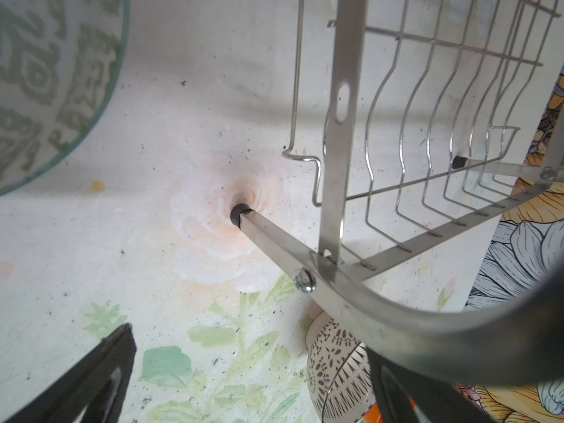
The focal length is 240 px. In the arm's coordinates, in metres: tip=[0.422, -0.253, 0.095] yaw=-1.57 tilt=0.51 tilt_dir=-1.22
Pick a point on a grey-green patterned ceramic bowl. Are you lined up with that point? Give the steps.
Grey-green patterned ceramic bowl: pixel (21, 63)
Going straight down, the gripper lands at: (193, 250)
Offset right in the picture ≈ -0.065 m
Offset up in the picture ≈ 0.097 m
Picture right, in the arm's axes = (cos(yaw), sin(yaw)) = (cos(-1.57), sin(-1.57)) = (0.001, -1.000)
Picture up, in the arm's axes = (-sin(yaw), cos(yaw)) = (1.000, 0.001)
Move = offset right * picture right + offset up * picture up = -0.065 * (0.001, -1.000) + 0.097 * (1.000, 0.001) = (0.097, 0.065) m
New position = tip + move = (0.422, -0.253) + (0.097, 0.065) = (0.519, -0.188) m
Length of the move = sqrt(0.097^2 + 0.065^2) = 0.117 m
Lined up (within 0.02 m)? 0.117 >= 0.02, so no
